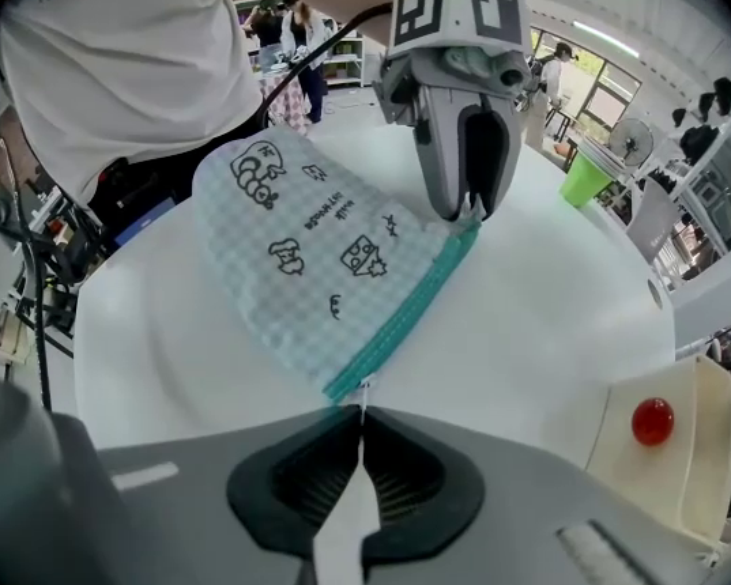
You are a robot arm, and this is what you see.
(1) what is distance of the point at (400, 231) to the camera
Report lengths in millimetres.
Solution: Somewhere near 138 mm.
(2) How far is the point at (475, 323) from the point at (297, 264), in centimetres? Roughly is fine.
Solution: My estimate is 12 cm.
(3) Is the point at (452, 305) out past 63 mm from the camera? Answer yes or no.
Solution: Yes
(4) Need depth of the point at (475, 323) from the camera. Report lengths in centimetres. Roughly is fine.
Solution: Estimated at 13 cm.
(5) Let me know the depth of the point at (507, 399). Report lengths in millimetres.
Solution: Its depth is about 105 mm.
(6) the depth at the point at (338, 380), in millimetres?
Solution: The point at (338, 380) sits about 100 mm away.
